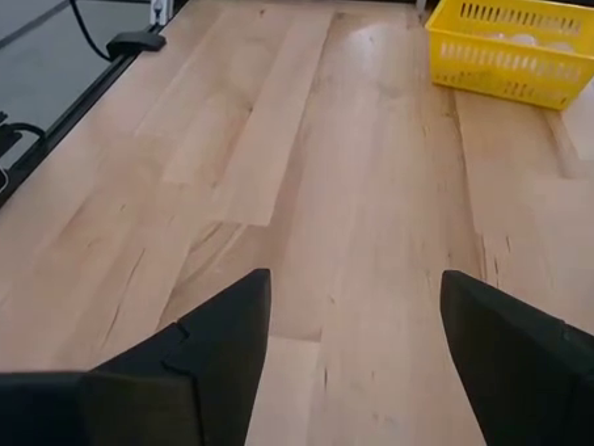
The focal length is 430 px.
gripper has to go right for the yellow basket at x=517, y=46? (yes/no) Yes
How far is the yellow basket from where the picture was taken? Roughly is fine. Close to 357 millimeters.
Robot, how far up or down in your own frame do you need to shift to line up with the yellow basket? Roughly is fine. Should be 63 millimeters up.
